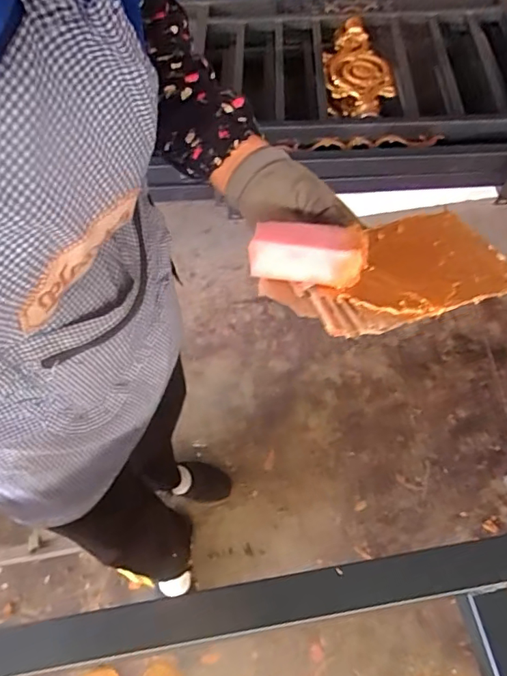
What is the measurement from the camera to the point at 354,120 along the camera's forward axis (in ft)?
5.435

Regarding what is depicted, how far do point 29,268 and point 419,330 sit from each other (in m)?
1.372

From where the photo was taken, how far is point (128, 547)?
921mm

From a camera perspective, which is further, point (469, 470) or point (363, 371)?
point (363, 371)

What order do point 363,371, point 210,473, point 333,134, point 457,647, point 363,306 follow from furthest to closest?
point 333,134, point 363,371, point 210,473, point 457,647, point 363,306

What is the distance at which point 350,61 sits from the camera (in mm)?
1777

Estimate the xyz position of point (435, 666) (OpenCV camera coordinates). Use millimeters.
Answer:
(385, 694, 1086)

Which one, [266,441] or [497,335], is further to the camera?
[497,335]

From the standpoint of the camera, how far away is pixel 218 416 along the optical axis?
141.9 cm

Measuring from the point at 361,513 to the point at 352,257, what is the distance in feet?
3.453

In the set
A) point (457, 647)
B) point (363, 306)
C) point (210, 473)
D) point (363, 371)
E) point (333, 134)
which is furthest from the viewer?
point (333, 134)

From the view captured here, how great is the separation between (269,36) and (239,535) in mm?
1792

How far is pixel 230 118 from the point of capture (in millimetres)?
454

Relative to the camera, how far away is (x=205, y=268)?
1702 mm

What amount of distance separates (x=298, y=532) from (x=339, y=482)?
164 millimetres

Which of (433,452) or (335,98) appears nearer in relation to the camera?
(433,452)

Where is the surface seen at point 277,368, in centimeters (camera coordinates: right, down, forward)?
(6.8, 8.8, 149.0)

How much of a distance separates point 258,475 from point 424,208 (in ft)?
4.253

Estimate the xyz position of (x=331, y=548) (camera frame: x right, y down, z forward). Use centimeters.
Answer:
(18.3, 49.4, 120.3)

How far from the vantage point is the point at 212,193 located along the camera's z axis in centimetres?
157.3

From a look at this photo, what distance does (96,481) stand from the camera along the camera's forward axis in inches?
26.68

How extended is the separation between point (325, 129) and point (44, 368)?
1466 mm

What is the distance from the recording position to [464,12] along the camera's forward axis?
2016 millimetres
